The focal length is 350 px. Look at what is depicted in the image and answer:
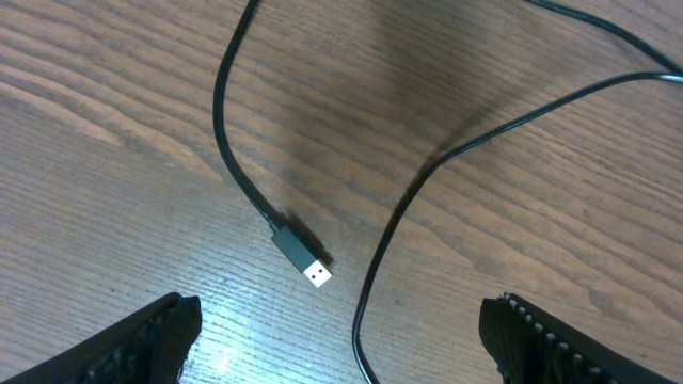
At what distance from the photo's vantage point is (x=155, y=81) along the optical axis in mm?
201

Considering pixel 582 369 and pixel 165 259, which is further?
pixel 165 259

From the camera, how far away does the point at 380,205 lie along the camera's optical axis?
21.0 centimetres

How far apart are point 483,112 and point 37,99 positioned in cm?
26.4

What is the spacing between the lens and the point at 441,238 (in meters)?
0.213

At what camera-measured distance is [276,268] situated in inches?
8.04

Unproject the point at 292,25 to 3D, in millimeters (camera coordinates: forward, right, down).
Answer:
(209, -31, -101)

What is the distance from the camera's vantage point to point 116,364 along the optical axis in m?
0.067

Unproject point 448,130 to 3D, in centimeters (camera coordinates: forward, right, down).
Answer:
(21.5, 6.5, -3.8)

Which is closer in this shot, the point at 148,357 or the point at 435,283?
the point at 148,357

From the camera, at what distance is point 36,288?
19.3 cm

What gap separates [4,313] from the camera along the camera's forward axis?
0.628 ft

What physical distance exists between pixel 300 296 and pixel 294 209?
0.051 meters

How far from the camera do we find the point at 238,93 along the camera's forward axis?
205 millimetres

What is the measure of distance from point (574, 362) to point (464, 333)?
0.524ft

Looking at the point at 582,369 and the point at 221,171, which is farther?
the point at 221,171

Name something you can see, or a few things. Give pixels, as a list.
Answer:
- black cable (390, 227)

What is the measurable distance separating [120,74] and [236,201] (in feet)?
0.328
